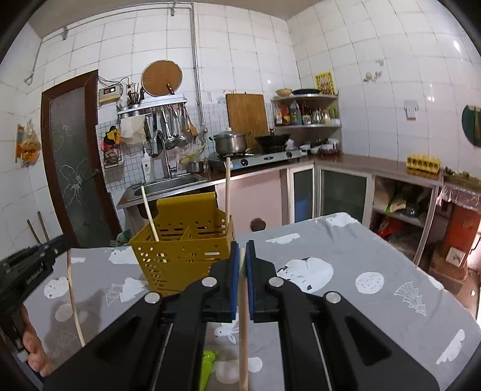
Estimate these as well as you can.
Question: Is the pot seen at [229, 143] narrow enough for the jaws at an opening of 20 inches?
Answer: yes

Question: Using the wrist camera's axes, express the position of the gas stove seen at [239, 162] relative to the pot seen at [229, 143] as left/right, up/down and forward/back distances. Report lengths in inches. Use signs: + is right and down and forward.
Answer: (3.0, 6.1, -2.4)

